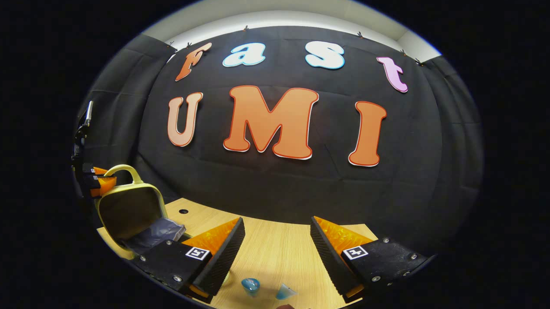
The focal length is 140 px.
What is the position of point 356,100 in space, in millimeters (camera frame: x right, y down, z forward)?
(328, -251, 460)

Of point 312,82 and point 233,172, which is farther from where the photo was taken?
point 233,172

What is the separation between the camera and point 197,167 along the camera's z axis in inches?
23.49

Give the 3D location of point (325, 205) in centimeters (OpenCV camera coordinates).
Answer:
(22.7, 25.9, 55.8)

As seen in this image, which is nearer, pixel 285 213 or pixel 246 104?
pixel 246 104

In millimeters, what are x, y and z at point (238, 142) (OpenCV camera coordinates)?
(-143, -54, 541)

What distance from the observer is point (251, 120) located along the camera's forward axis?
51.9 cm

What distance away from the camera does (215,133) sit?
0.554m

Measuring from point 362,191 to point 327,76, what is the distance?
0.584 m

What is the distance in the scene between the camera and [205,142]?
0.566m

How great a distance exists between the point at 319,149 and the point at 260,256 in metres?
0.509

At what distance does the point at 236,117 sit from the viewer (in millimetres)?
528

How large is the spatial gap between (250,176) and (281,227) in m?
0.319

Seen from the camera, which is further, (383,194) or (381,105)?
(383,194)

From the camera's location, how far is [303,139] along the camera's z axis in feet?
1.649

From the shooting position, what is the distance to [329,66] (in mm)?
457

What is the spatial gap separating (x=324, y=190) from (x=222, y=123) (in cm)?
53.0

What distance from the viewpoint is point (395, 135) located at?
45.3 cm

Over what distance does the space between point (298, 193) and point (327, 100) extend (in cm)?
44.3

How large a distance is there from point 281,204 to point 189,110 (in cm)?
66.5

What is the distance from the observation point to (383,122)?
1.493 ft
